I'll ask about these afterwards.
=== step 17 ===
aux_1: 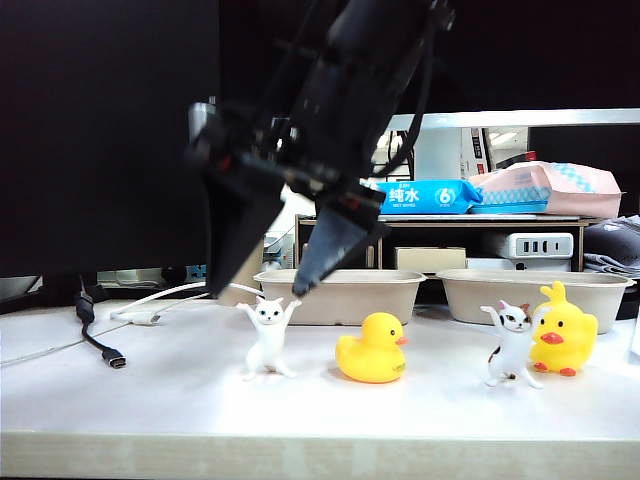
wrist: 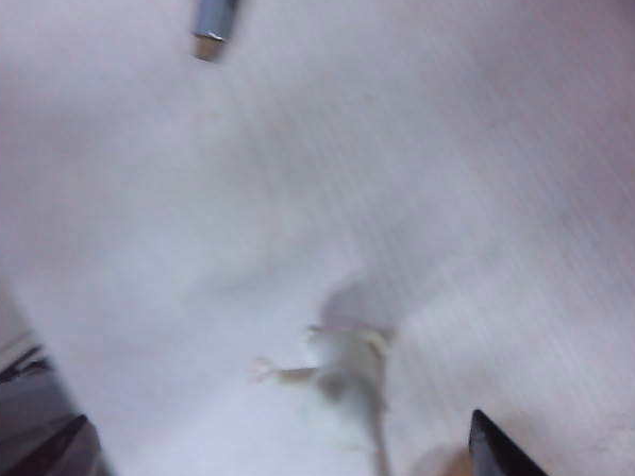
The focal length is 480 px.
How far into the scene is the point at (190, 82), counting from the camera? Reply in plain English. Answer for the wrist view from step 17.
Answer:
I'd estimate 17.0cm.
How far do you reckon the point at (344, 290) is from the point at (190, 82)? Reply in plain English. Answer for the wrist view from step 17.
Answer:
~9.0cm
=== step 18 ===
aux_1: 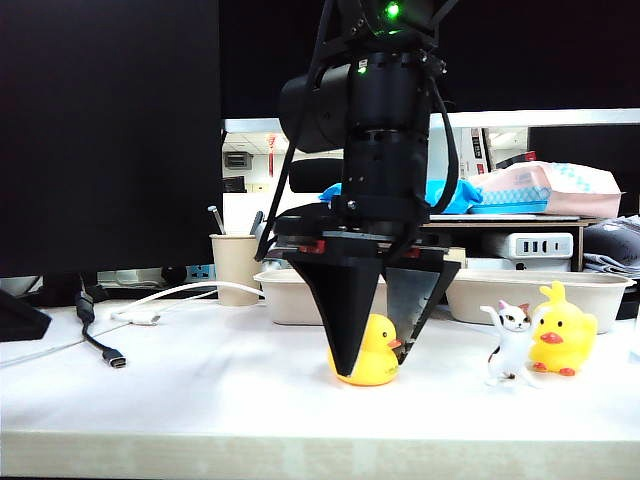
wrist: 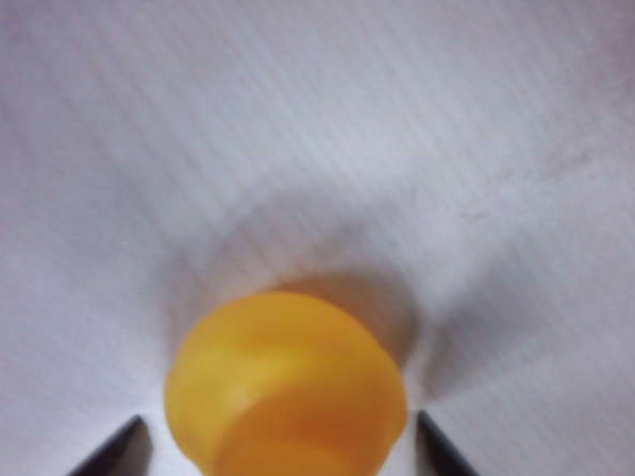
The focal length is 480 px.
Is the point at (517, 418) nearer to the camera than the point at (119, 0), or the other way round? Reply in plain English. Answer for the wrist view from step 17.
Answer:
The point at (517, 418) is the nearer one.
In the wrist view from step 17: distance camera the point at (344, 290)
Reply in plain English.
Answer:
Roughly 15.9cm from the viewpoint.
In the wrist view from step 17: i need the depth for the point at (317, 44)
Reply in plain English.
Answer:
Depth: 16.3cm.
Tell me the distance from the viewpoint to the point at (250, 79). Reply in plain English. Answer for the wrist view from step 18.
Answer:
It's about 8.3cm away.
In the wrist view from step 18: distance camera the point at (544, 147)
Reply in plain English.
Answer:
Looks like 8.3cm.
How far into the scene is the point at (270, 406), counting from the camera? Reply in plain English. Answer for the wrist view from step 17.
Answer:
I'd estimate 16.1cm.
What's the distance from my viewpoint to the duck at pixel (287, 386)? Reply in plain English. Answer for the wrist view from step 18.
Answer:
Close to 8.0cm.
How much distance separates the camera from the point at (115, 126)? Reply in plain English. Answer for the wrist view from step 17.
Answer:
It's roughly 17.3cm from the lens.
